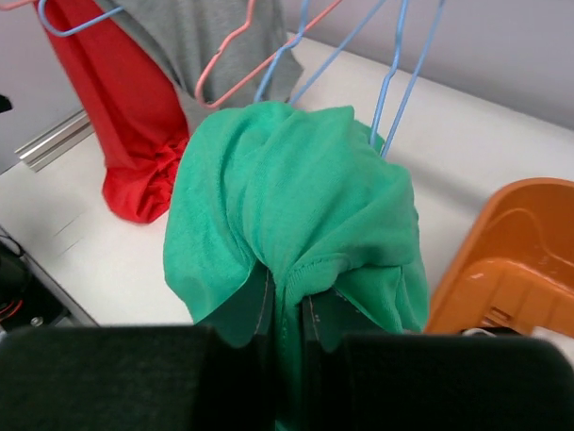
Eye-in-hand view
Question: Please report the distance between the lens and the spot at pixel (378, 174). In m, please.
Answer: approx. 0.135 m

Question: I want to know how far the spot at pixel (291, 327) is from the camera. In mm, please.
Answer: approx. 99 mm

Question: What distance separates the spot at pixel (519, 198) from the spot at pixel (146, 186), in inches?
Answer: approx. 19.9 in

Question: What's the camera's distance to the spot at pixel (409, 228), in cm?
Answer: approx. 13.8 cm

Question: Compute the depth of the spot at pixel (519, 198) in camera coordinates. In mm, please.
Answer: approx. 377 mm

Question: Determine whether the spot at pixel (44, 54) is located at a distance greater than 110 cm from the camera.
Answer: no

